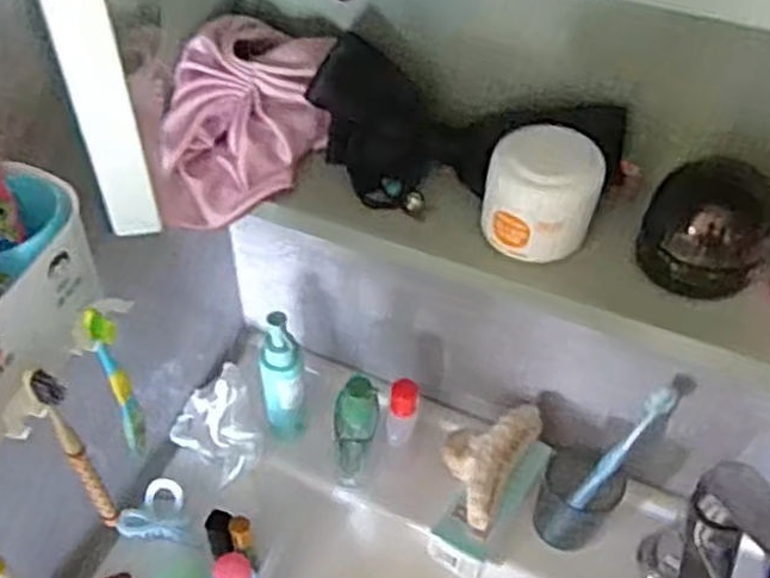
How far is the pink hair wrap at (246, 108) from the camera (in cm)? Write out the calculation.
Edge pixels: (226, 14), (226, 227)
True span ≈ 13.3 cm
Apparent span = 227 − 14 = 213 px
Focal length ≈ 840 px
Depth = focal length × true span ÷ apparent span = 840 × 13.3 ÷ 213 = 52.5 cm
